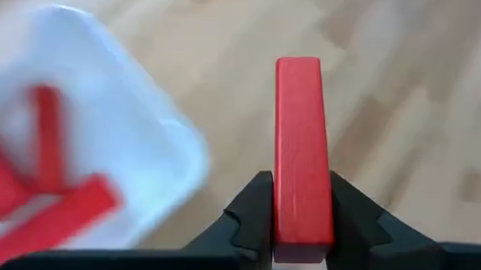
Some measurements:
Operator: What is the longest measurement of the red block at x=303, y=209? Roughly is fine. Say it as you would aloud.
Robot: Six centimetres.
